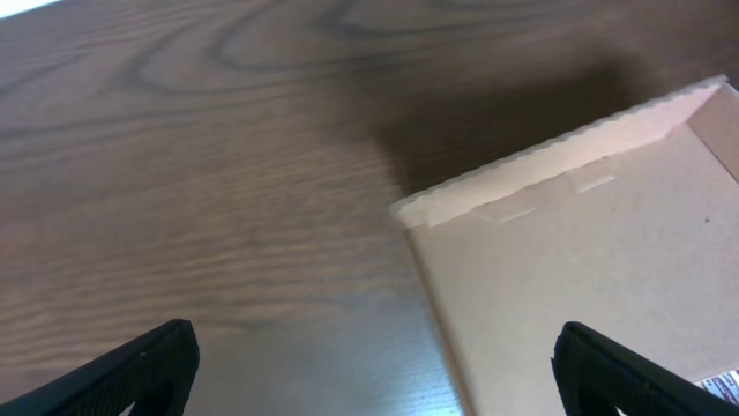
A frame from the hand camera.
Quick one: depth of the spot at pixel (158, 168)?
(A) 341mm (B) 157mm (C) 741mm (D) 1611mm
A
i need the depth for the spot at pixel (71, 311)
(A) 609mm (B) 337mm (C) 1983mm (D) 1098mm
B
From where the camera stands, is the spot at pixel (198, 289) or the spot at pixel (101, 361) closer?
(A) the spot at pixel (198, 289) (B) the spot at pixel (101, 361)
B
Depth check: which is nearer the camera, the spot at pixel (656, 319) or the spot at pixel (22, 131)?
(A) the spot at pixel (656, 319) (B) the spot at pixel (22, 131)
A
Find the distance between the spot at pixel (723, 287) and the camera.
(A) 195mm (B) 377mm
A
